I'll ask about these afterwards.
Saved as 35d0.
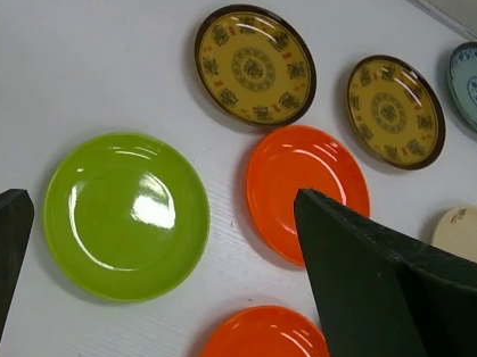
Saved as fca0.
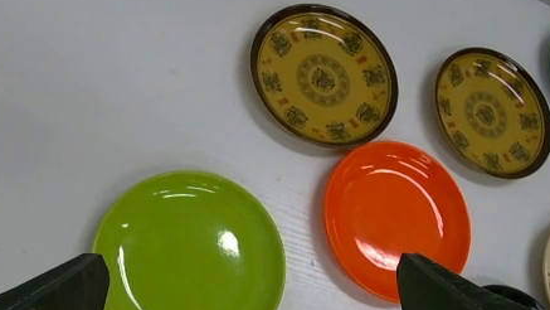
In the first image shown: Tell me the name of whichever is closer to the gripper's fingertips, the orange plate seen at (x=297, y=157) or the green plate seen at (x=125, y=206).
The green plate.
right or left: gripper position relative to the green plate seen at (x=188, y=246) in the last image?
Right.
